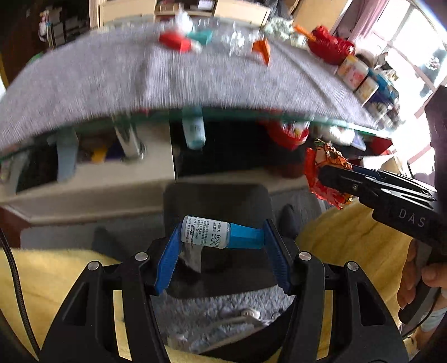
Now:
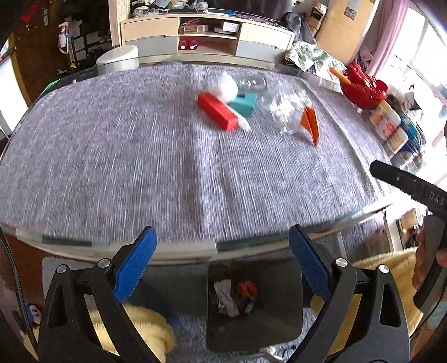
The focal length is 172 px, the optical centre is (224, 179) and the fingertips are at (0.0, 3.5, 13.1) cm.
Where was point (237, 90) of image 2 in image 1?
[194, 28]
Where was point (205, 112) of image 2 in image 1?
[164, 43]
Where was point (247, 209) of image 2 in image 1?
[189, 89]
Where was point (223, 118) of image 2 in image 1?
[178, 42]
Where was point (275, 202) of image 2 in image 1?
[218, 88]
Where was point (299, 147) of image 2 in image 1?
[249, 64]
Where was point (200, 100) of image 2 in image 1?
[161, 37]
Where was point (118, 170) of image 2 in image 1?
[85, 80]
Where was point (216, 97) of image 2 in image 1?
[174, 31]
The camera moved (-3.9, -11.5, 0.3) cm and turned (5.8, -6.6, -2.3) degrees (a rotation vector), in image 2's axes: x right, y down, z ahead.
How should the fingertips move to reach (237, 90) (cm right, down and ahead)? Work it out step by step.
Match in image 1: (194, 28)
Lens distortion: too large to triangulate
Depth: about 23.5 cm
Right of the camera: about 2.1 cm
Down from the camera: about -13.5 cm
Offset = (right, down, depth) - fingertips = (2.1, -13.5, 23.5) - (0.0, 3.5, 13.1) = (2.1, -17.0, 10.4) cm
Between the fingers? no
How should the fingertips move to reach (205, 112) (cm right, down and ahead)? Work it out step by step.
Match in image 1: (164, 43)
Lens distortion: too large to triangulate
Depth: about 24.9 cm
Right of the camera: about -2.9 cm
Down from the camera: about -10.2 cm
Offset = (right, down, depth) - fingertips = (-2.9, -10.2, 24.9) - (0.0, 3.5, 13.1) = (-2.9, -13.7, 11.8) cm
Between the fingers? no
